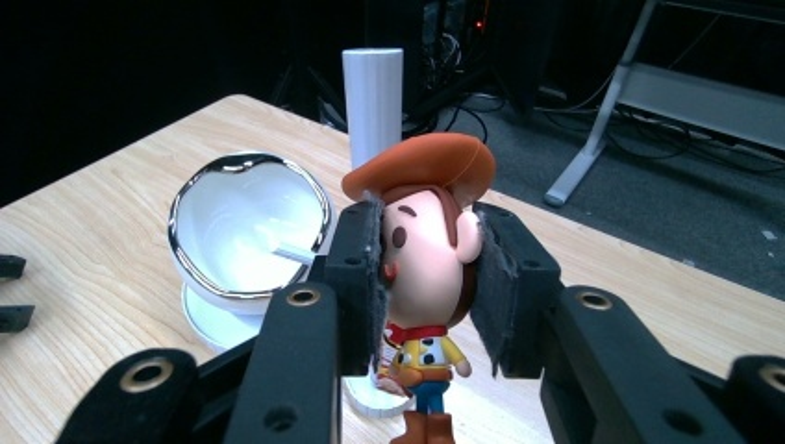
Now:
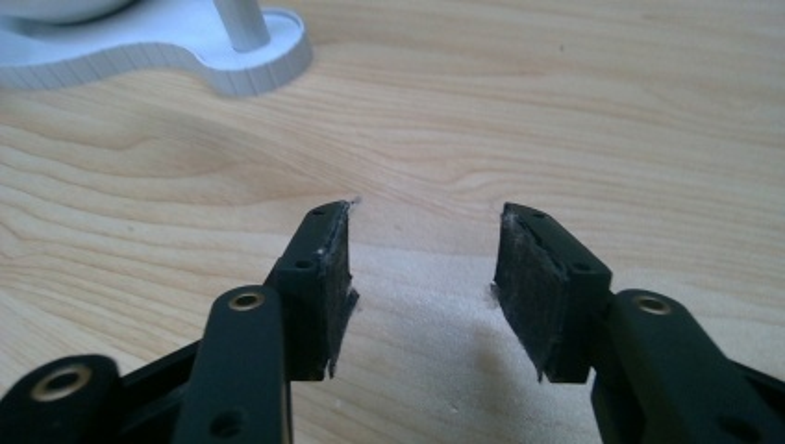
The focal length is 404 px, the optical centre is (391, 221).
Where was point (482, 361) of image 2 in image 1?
out of view
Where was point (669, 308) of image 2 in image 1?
on the gripper
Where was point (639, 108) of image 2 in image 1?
out of view
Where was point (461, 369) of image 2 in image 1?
out of view
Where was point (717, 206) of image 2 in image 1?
out of view
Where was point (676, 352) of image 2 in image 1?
on the gripper
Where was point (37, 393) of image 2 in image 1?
on the gripper
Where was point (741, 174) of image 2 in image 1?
out of view
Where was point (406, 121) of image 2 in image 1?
out of view
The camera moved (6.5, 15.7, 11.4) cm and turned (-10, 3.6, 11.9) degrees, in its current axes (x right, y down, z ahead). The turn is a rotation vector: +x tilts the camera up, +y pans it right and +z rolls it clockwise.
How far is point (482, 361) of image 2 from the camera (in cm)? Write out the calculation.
Match in image 1: out of view, so can't triangulate
Depth by eye: about 11.9 cm
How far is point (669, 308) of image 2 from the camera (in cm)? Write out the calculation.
Match in image 1: it moves with the camera, so can't triangulate
Depth by eye: about 6.7 cm
